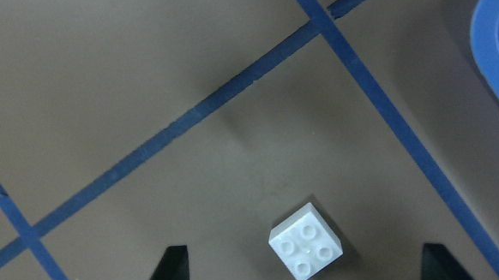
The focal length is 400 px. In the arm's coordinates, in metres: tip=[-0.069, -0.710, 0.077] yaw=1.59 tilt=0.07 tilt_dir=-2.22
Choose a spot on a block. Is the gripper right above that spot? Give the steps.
Block: pixel (306, 241)
Where the gripper would land: (304, 194)
Gap right in the image ≈ 0.001 m
Gap up in the image ≈ -0.025 m
Image right, in the arm's axes = (cos(yaw), sin(yaw)) = (cos(1.59), sin(1.59)) = (-0.019, 1.000)
Image up, in the arm's axes = (-sin(yaw), cos(yaw)) = (-1.000, -0.019)
Move = gap right * image right + gap up * image up = 0.001 * (-0.019, 1.000) + (-0.025) * (-1.000, -0.019) = (0.025, 0.001) m
Goal = tip + move = (-0.069, -0.710) + (0.025, 0.001) = (-0.044, -0.709) m
Length of the move = sqrt(0.025^2 + 0.001^2) = 0.025 m
Lined up (within 0.02 m)? 0.025 >= 0.02, so no
